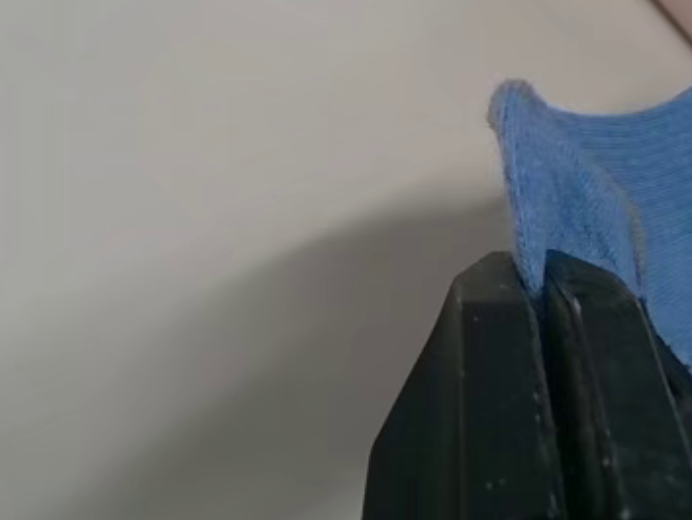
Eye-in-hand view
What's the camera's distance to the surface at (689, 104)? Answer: ~152 mm
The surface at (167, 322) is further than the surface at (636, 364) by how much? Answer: ~111 mm
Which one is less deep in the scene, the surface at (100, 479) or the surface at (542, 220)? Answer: the surface at (542, 220)
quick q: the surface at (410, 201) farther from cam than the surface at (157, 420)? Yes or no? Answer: yes
